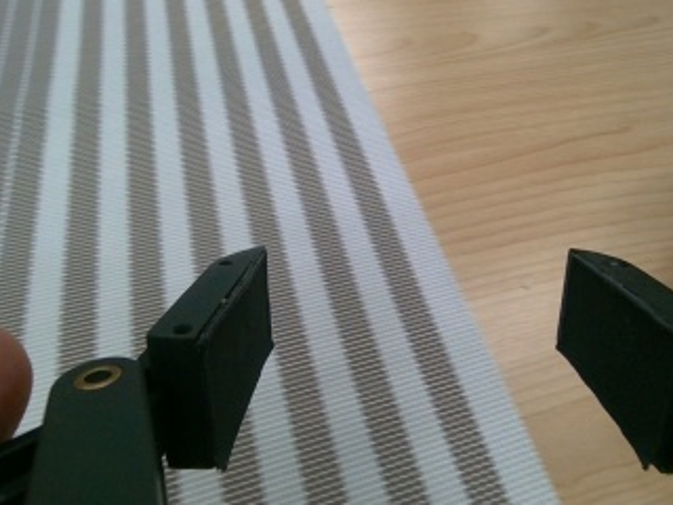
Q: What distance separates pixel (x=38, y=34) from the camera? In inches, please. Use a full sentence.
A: Pixel (x=38, y=34) is at a depth of 10.1 inches.
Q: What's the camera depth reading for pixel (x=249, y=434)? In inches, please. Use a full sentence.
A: The distance between the camera and pixel (x=249, y=434) comes out to 5.6 inches.
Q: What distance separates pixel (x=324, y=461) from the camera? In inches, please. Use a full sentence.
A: Looking through the camera, pixel (x=324, y=461) is about 5.4 inches away.
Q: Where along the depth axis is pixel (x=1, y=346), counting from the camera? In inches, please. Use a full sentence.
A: The distance between the lens and pixel (x=1, y=346) is 2.8 inches.
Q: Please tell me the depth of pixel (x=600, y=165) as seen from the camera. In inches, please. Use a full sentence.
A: Measured from the camera, pixel (x=600, y=165) is 8.2 inches away.
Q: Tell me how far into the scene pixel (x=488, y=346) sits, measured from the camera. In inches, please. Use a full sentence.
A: Along the camera's viewing axis, pixel (x=488, y=346) is 6.2 inches out.
